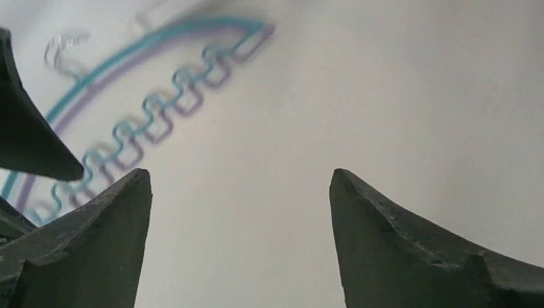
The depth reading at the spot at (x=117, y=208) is 0.107 m.
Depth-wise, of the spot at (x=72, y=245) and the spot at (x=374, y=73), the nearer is the spot at (x=72, y=245).
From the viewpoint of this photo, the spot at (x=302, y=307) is 0.452 m away.
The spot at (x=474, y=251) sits 0.089 m from the camera.
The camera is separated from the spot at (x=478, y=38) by 0.518 m.
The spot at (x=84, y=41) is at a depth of 0.578 m.
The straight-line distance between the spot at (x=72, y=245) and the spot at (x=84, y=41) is 0.564 m.
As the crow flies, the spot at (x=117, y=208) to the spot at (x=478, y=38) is 0.514 m.
